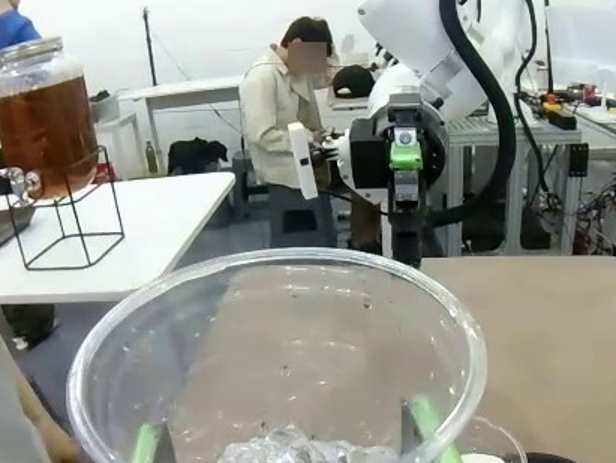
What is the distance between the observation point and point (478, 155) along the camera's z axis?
2.581m

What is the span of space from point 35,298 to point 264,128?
1.583 metres

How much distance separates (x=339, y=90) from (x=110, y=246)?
1.510 meters

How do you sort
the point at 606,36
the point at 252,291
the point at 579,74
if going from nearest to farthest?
the point at 252,291, the point at 606,36, the point at 579,74

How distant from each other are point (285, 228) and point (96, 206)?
4.995 ft

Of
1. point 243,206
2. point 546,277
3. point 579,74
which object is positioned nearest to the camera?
point 546,277

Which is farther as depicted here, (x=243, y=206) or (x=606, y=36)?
(x=243, y=206)

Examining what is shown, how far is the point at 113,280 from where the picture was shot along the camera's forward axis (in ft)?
2.558

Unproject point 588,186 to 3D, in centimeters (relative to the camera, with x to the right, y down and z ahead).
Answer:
(137.6, -23.5, 242.4)

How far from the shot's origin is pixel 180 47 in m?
3.564

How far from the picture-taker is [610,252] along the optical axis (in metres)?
2.439

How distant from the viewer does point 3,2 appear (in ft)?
7.052

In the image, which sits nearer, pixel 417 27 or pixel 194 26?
pixel 417 27

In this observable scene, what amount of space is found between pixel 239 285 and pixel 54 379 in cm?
210.8

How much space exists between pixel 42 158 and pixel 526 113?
6.388 feet

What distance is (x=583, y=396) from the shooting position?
48.2cm

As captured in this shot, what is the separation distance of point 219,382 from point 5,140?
0.796 meters

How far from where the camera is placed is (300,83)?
2416 mm

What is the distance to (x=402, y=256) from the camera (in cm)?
49.3

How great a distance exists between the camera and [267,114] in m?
2.226

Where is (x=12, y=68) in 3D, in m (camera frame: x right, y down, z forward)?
(-0.461, -0.266, 0.745)

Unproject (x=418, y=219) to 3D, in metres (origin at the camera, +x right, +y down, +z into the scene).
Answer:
(0.101, -0.011, 0.489)

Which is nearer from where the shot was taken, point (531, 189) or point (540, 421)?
point (540, 421)
